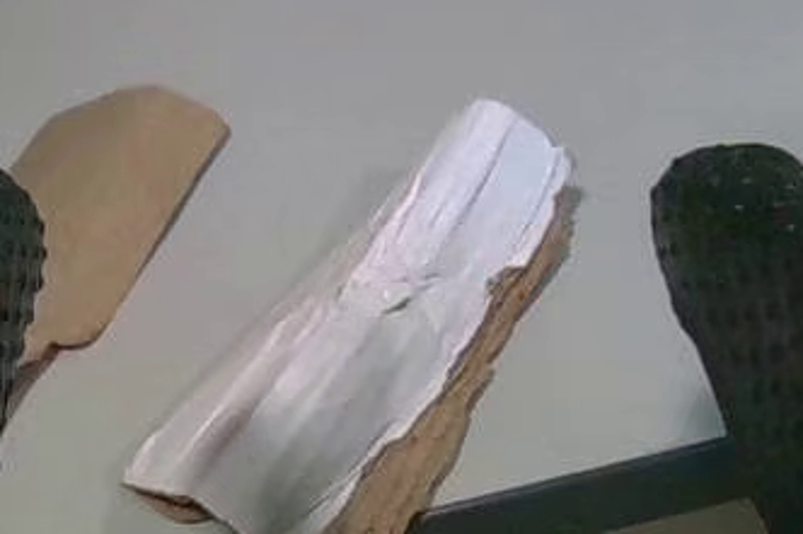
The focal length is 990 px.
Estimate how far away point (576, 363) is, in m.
0.167
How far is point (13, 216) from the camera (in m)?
0.096
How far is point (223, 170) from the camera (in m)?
0.247
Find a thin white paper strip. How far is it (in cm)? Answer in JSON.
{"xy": [267, 443], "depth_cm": 15.5}
